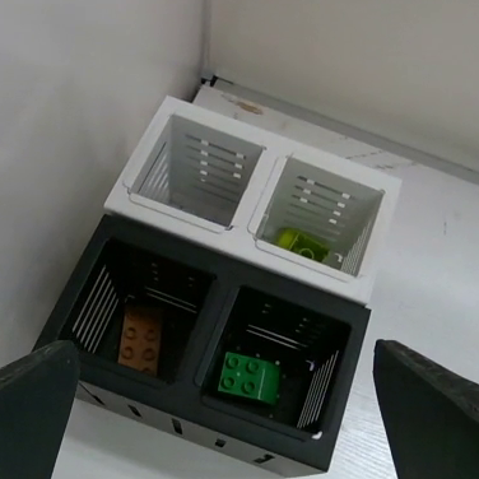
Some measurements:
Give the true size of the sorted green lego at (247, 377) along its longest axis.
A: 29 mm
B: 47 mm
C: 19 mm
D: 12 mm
B
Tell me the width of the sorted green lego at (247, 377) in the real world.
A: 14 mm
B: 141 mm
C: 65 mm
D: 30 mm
D
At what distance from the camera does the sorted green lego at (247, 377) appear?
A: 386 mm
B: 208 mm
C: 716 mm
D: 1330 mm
A
